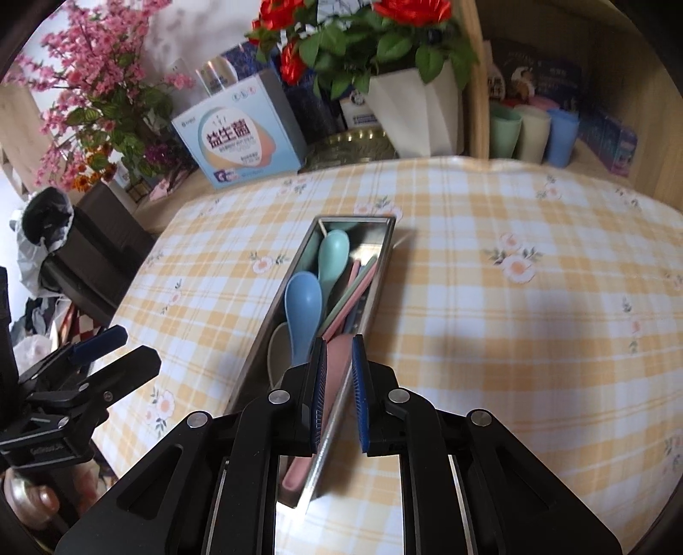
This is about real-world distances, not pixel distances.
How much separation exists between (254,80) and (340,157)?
249mm

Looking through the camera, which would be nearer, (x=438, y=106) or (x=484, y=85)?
(x=484, y=85)

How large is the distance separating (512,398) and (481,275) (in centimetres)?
12.8

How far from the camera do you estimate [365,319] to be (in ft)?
0.682

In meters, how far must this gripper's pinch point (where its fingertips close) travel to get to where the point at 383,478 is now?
0.127

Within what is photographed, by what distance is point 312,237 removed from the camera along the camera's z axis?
29.1 cm

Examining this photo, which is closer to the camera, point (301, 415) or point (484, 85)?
point (301, 415)

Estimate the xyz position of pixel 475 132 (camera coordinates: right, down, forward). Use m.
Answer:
(0.207, -0.226, 0.308)

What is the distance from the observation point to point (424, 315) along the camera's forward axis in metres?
0.239

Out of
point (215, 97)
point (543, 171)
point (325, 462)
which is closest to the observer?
point (325, 462)

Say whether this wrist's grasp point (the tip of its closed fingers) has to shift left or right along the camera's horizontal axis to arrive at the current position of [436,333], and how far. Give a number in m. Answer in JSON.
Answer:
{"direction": "right", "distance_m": 0.089}

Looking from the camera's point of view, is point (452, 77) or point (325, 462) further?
point (452, 77)

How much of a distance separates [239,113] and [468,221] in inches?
18.74

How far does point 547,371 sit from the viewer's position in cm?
16.8

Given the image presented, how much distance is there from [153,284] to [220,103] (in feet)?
1.280

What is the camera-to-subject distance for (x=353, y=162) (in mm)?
492

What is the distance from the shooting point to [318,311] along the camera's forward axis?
23.5cm

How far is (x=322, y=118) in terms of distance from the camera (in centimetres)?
55.0

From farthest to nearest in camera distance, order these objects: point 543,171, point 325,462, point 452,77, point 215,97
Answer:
point 215,97
point 543,171
point 452,77
point 325,462

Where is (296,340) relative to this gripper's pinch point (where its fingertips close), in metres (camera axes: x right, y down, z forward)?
(-0.036, 0.013, 0.096)

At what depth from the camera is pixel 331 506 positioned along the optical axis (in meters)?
0.159

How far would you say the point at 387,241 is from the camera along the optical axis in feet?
0.820

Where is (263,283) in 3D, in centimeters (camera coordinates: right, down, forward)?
(-9.3, 0.0, 32.5)

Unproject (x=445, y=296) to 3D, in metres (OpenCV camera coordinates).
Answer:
(0.107, 0.012, 0.244)

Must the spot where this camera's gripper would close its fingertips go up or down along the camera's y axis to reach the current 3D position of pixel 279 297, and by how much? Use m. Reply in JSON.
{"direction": "up", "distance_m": 0.023}

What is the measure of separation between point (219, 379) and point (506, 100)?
0.688m

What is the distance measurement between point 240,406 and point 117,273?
0.697 m
